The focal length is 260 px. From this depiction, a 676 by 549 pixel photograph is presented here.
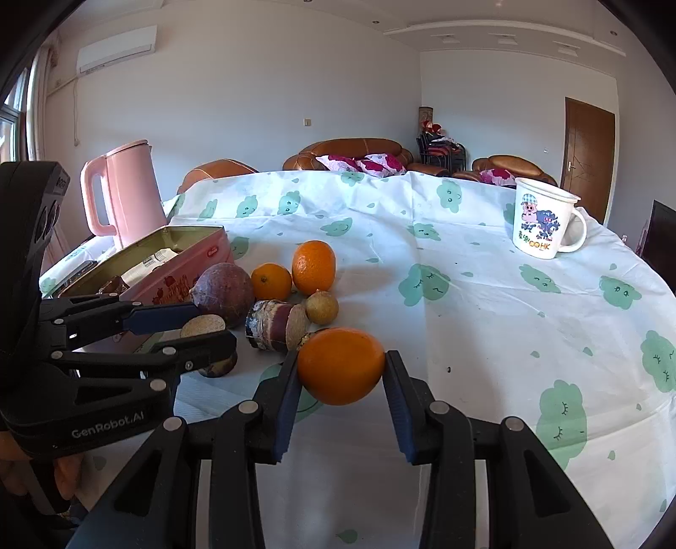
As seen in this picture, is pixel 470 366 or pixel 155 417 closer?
pixel 155 417

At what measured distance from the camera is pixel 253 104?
2.08m

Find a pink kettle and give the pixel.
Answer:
(127, 190)

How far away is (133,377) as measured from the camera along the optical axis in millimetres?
80

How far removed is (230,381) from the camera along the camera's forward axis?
0.488 feet

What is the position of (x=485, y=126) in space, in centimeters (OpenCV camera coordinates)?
(233.1, -265.9, 308.4)

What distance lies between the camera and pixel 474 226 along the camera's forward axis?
36.3cm

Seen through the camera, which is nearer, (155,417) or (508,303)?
(155,417)

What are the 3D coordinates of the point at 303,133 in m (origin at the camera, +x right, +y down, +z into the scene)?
(-0.441, -1.844, 2.610)

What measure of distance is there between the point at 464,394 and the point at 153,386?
0.516 ft

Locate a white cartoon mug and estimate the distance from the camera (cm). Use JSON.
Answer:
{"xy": [541, 220], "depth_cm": 25.3}

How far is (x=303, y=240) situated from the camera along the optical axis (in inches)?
13.13

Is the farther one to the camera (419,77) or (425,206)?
(419,77)

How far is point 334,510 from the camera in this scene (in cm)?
8.5

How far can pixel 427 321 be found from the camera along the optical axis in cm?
18.3

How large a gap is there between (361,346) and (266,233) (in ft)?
0.98

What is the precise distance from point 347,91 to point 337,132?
0.66m

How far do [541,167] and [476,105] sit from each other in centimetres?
144.4

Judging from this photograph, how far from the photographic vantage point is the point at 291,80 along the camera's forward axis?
2179 mm
